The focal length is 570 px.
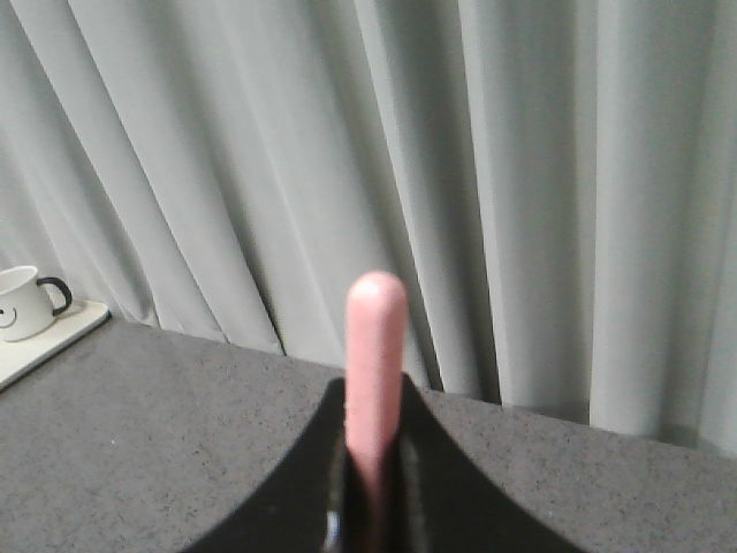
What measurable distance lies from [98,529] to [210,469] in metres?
0.11

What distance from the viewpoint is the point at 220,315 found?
715 mm

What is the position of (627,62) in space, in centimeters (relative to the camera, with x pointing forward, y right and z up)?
(36.1, 16.5, 12.6)

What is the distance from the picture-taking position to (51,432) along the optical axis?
661 mm

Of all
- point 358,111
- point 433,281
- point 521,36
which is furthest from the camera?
point 433,281

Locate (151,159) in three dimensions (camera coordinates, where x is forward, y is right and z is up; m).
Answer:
(0.593, -0.222, 0.108)

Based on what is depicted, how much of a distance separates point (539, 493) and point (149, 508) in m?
0.35

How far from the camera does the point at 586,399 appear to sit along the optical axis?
534mm

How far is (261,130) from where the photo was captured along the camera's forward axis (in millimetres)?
521

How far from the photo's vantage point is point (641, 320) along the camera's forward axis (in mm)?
458

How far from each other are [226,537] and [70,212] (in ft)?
2.60

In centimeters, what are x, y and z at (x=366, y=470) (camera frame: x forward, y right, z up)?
(8.7, 0.0, -3.1)

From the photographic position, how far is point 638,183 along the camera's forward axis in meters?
0.40

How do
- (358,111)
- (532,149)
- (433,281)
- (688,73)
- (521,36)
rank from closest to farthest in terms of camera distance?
1. (688,73)
2. (521,36)
3. (532,149)
4. (358,111)
5. (433,281)

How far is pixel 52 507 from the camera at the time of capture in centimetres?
55.5

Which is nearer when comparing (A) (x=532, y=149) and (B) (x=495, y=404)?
(A) (x=532, y=149)

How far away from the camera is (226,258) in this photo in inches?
25.48

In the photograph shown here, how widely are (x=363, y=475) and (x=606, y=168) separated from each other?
0.38m

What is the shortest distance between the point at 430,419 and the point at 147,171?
0.58 metres

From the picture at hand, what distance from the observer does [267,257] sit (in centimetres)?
64.5

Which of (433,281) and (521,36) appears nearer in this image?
(521,36)

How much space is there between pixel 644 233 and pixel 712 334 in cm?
11.5

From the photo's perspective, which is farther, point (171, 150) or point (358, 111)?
point (171, 150)
